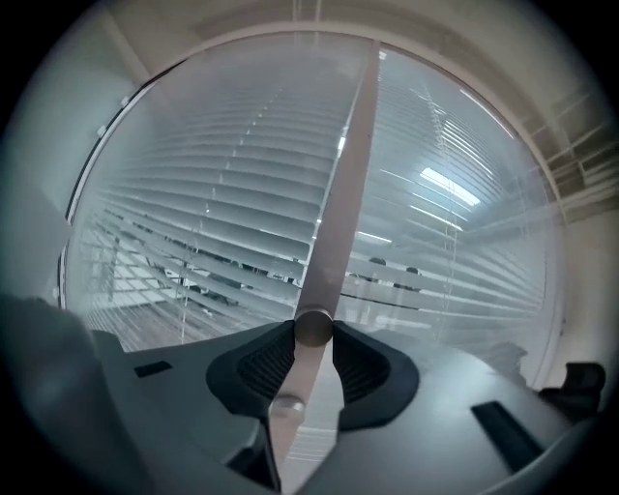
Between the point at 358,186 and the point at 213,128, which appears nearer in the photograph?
the point at 358,186

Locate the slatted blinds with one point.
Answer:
(213, 203)

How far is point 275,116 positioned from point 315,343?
0.276 m

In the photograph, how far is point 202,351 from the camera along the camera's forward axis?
5.2 cm

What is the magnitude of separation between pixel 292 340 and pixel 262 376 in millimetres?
36

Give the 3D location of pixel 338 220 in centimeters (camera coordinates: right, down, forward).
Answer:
(2.1, -2.2, 11.6)

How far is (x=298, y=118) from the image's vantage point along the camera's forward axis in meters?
0.159

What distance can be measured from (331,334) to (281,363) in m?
0.042

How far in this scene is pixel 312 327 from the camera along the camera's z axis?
0.101 meters

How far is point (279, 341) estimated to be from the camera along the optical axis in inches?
3.27

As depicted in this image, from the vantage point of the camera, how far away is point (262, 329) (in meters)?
0.083

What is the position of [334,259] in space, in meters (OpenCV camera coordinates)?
(0.017, 0.009, 0.112)

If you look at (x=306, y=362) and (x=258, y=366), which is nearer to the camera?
(x=258, y=366)

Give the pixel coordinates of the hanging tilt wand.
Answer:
[215, 178]

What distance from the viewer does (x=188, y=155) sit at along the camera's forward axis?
16.1 cm

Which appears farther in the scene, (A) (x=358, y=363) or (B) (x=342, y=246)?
(B) (x=342, y=246)

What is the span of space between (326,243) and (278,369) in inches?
3.87

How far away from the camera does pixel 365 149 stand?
0.128 m

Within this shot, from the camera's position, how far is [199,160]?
16.0 centimetres
